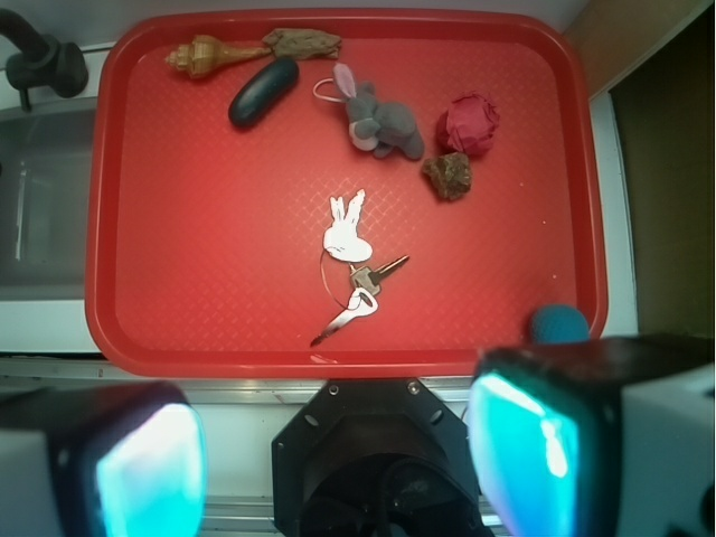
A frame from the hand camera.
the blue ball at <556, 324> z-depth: 0.276 m.
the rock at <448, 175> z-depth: 0.277 m.
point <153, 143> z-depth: 0.301 m.
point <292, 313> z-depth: 0.293 m.
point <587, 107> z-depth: 0.296 m.
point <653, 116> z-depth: 0.272 m.
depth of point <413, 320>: 0.295 m.
